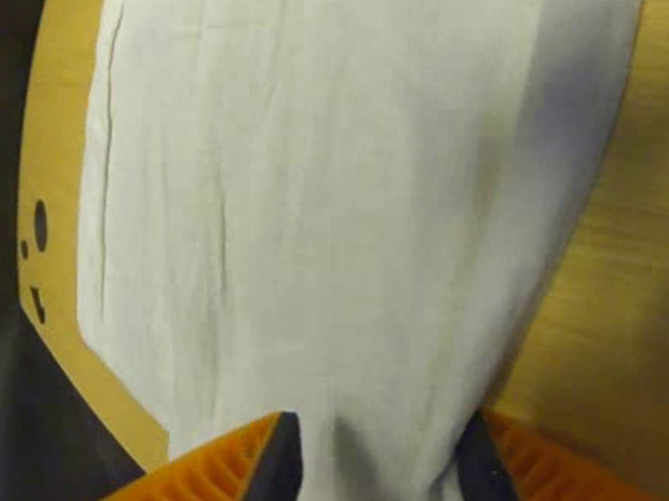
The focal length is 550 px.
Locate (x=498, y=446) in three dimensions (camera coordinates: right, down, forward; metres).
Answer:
(0.040, 0.058, 0.124)

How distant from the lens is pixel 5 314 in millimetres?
654

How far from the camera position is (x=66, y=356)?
1.606 ft

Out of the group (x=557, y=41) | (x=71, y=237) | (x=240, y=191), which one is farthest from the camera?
(x=71, y=237)

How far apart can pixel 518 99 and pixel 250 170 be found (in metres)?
0.121

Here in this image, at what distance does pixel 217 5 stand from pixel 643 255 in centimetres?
22.1

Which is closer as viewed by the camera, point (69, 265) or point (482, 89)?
point (482, 89)

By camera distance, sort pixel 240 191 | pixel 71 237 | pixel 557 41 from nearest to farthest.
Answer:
pixel 557 41 < pixel 240 191 < pixel 71 237

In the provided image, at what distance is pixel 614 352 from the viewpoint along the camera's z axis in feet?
0.397

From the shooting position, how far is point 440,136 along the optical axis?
0.151 m

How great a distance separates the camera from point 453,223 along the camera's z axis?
0.497 ft

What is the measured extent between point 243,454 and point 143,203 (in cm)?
20.7

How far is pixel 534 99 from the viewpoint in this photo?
12.6cm

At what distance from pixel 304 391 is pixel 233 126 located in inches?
5.08

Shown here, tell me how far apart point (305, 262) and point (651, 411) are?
13.0 cm

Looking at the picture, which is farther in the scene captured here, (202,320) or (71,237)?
(71,237)

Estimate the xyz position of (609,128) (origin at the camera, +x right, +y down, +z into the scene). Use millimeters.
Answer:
(67, -33, 115)

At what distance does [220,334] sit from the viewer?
24.6 centimetres

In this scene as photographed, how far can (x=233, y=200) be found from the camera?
0.748 ft

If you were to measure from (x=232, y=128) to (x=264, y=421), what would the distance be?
141 millimetres

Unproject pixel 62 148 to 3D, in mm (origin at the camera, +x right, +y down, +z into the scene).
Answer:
(-264, -103, 463)

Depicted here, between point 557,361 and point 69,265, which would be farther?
point 69,265

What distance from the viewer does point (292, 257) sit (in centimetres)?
20.3
